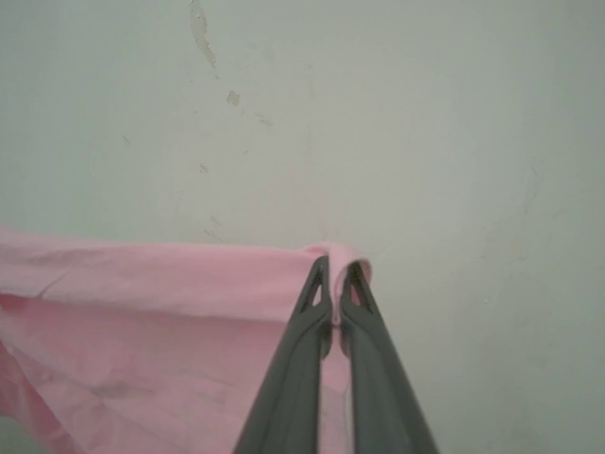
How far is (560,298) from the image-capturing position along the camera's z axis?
0.993 feet

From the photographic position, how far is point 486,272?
1.077 ft

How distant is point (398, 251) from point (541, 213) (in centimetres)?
15.4

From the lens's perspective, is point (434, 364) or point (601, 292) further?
point (434, 364)

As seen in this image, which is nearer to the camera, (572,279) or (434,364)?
(572,279)

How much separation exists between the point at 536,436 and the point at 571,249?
0.253m

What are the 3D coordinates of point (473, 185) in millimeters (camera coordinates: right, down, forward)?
(181, -45, 315)

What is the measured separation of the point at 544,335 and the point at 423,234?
0.182m

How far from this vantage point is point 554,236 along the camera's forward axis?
0.294 meters

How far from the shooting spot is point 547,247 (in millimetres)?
298

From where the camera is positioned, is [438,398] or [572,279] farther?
[438,398]

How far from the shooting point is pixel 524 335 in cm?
32.4

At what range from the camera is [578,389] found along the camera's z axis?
12.23 inches

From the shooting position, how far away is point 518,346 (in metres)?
0.329

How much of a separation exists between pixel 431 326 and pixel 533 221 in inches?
6.65

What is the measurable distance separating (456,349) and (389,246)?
158 mm

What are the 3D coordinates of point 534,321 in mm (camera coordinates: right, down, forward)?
(265, 108, 318)

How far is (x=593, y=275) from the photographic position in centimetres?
28.6

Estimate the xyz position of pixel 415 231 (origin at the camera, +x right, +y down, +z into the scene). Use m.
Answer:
(0.131, 0.005, 0.349)

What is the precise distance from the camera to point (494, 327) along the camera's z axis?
336 mm

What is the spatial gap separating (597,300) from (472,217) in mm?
162
